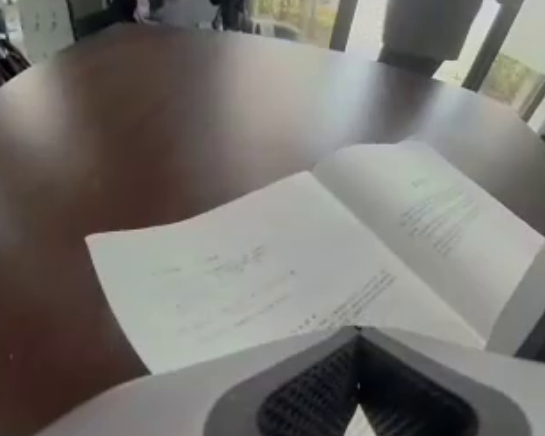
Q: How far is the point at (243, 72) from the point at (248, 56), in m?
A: About 0.090m.
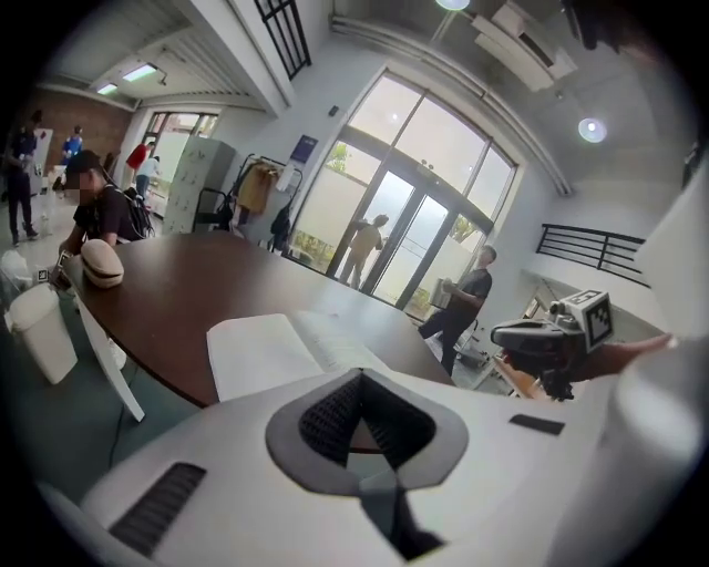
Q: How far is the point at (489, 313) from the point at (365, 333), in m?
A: About 4.002m.
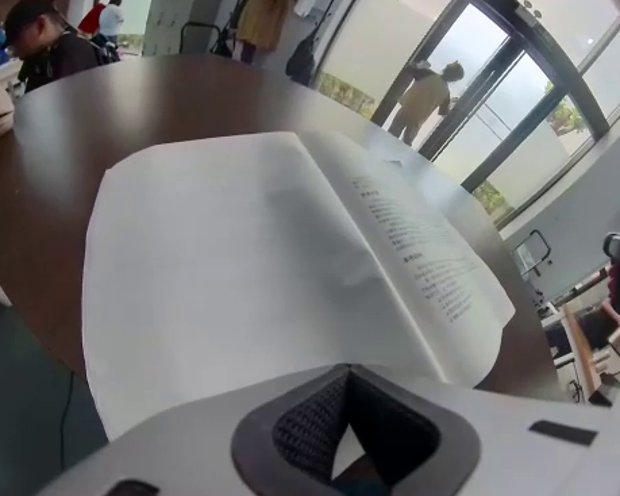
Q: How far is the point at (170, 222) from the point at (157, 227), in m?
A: About 0.010m.
